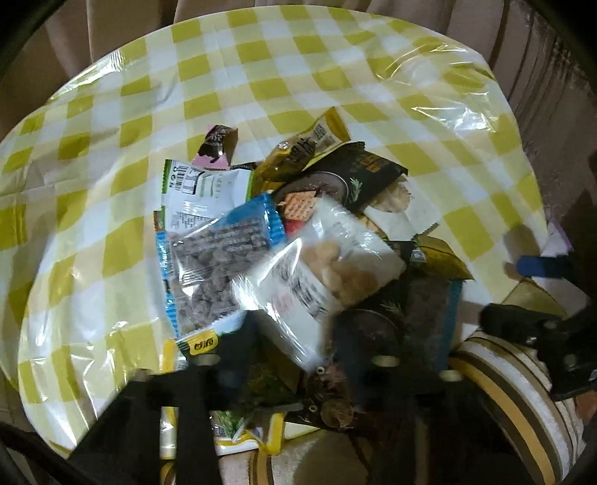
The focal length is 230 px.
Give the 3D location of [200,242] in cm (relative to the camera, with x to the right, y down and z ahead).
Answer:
(-6.3, -0.9, 14.6)

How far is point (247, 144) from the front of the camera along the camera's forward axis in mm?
242

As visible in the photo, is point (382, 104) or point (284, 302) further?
point (382, 104)

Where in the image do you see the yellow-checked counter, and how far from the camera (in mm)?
(261,75), 304 mm

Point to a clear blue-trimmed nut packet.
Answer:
[213, 269]

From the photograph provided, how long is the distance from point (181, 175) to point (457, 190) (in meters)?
0.287

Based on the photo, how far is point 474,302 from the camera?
0.158 m

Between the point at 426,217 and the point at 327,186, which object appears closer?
the point at 327,186

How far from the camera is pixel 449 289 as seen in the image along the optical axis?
0.487ft

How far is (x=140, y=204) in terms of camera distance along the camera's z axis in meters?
0.207

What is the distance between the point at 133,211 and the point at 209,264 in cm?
14.6

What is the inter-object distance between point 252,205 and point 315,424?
143 millimetres

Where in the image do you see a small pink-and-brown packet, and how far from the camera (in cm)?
(218,147), 21.7 cm

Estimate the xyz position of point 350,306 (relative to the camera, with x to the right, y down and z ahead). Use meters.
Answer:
(0.030, 0.027, 0.119)

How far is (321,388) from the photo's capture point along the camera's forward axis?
0.362 feet

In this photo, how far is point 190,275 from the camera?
0.455 feet

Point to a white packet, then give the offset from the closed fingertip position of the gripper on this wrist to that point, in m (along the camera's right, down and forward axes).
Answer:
[317,272], offset (0.013, -0.026, -0.011)

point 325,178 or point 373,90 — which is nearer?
point 325,178

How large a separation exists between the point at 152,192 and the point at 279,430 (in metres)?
0.254

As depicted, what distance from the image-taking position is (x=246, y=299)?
120mm

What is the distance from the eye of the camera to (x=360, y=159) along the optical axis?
6.70 inches
